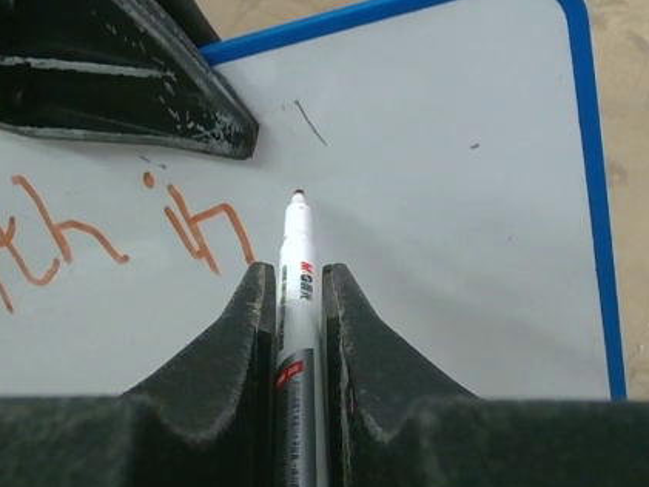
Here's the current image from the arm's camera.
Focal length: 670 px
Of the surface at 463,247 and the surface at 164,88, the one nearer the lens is the surface at 164,88.
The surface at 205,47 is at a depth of 212 mm.
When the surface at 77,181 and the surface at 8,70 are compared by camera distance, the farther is the surface at 77,181.
